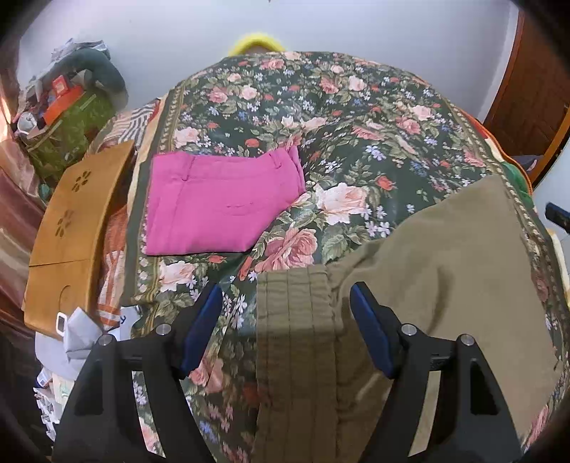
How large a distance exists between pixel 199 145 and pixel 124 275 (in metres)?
0.253

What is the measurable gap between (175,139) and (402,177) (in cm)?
39.1

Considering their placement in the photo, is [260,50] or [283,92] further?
[260,50]

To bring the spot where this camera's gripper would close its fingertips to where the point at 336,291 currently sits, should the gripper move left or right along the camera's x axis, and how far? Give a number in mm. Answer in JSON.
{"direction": "right", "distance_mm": 35}

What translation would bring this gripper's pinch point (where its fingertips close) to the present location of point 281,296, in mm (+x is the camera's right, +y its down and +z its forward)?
(-3, 11, 14)

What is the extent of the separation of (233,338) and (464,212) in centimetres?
30.1

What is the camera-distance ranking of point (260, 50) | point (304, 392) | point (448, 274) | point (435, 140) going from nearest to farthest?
1. point (304, 392)
2. point (448, 274)
3. point (435, 140)
4. point (260, 50)

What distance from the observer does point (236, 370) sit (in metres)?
0.141

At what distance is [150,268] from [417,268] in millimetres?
304

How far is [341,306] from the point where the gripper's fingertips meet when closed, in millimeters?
42

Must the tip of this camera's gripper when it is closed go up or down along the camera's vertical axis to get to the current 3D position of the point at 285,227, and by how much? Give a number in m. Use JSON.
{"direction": "up", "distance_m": 0.037}

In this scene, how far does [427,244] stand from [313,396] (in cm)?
15.3

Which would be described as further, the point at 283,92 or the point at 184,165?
the point at 283,92

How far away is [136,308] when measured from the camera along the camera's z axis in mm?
259

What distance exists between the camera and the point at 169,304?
0.217m

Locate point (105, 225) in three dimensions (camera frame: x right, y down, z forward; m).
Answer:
(-0.370, -0.009, 0.335)

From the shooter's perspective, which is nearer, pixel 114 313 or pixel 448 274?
pixel 448 274

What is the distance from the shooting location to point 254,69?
436 mm

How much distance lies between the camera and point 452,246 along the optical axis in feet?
0.536

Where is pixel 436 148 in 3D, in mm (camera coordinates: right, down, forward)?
(287, -155, 327)

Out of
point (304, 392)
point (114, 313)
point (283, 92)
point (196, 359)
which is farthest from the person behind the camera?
point (283, 92)

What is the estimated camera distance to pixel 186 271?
0.823ft

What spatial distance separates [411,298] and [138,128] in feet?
2.633

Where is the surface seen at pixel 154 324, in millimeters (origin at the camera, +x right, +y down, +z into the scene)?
(-157, 114, 209)

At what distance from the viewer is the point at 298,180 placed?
0.289 m

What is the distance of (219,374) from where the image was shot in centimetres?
14.1

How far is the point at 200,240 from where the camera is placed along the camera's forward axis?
0.900 feet
